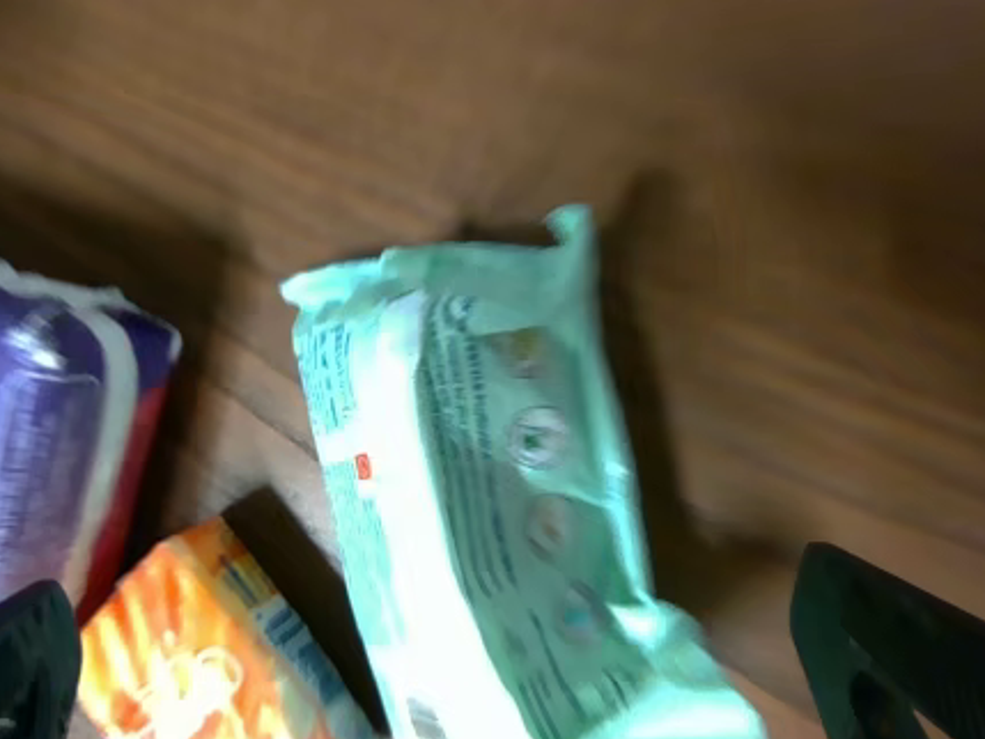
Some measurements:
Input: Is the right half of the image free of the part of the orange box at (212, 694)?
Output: yes
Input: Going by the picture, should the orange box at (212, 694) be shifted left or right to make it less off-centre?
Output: right
